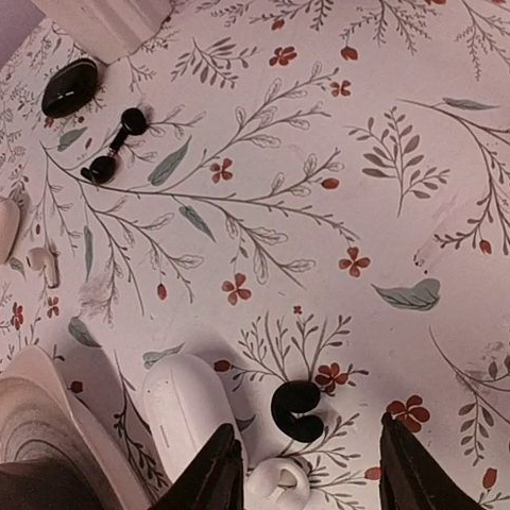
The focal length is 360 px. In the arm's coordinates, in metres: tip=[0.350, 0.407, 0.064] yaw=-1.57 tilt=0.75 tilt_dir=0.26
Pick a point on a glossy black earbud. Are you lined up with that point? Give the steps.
Glossy black earbud: at (298, 397)
Spot straight below the gripper: (338, 410)
Error right in the picture ~ -0.014 m
Error up in the picture ~ 0.007 m
Picture right, in the arm's axes = (cos(yaw), sin(yaw)) = (cos(-1.57), sin(-1.57)) = (0.001, -1.000)
Picture up, in the arm's axes = (-sin(yaw), cos(yaw)) = (1.000, 0.001)
Move = error right * picture right + error up * picture up = -0.014 * (0.001, -1.000) + 0.007 * (1.000, 0.001) = (0.007, 0.014) m
New position = tip + move = (0.350, 0.407) + (0.007, 0.014) = (0.357, 0.421) m
Distance to move = sqrt(0.007**2 + 0.014**2) = 0.016 m
Lined up (within 0.02 m)? 0.016 < 0.02, so yes
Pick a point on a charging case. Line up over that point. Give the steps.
Charging case: at (187, 406)
Spot straight below the gripper: (338, 410)
Error right in the picture ~ -0.057 m
Error up in the picture ~ 0.002 m
Picture right, in the arm's axes = (cos(yaw), sin(yaw)) = (cos(-1.57), sin(-1.57)) = (0.001, -1.000)
Picture up, in the arm's axes = (-sin(yaw), cos(yaw)) = (1.000, 0.001)
Move = error right * picture right + error up * picture up = -0.057 * (0.001, -1.000) + 0.002 * (1.000, 0.001) = (0.002, 0.057) m
New position = tip + move = (0.350, 0.407) + (0.002, 0.057) = (0.352, 0.464) m
Distance to move = sqrt(0.002**2 + 0.057**2) = 0.057 m
Already lined up (within 0.02 m)? 0.057 >= 0.02, so no
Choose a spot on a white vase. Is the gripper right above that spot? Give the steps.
White vase: at (108, 29)
Spot straight below the gripper: (338, 410)
Error right in the picture ~ -0.146 m
Error up in the picture ~ 0.237 m
Picture right, in the arm's axes = (cos(yaw), sin(yaw)) = (cos(-1.57), sin(-1.57)) = (0.001, -1.000)
Picture up, in the arm's axes = (-sin(yaw), cos(yaw)) = (1.000, 0.001)
Move = error right * picture right + error up * picture up = -0.146 * (0.001, -1.000) + 0.237 * (1.000, 0.001) = (0.237, 0.146) m
New position = tip + move = (0.350, 0.407) + (0.237, 0.146) = (0.587, 0.553) m
Distance to move = sqrt(0.237**2 + 0.146**2) = 0.278 m
Lined up (within 0.02 m)? 0.278 >= 0.02, so no
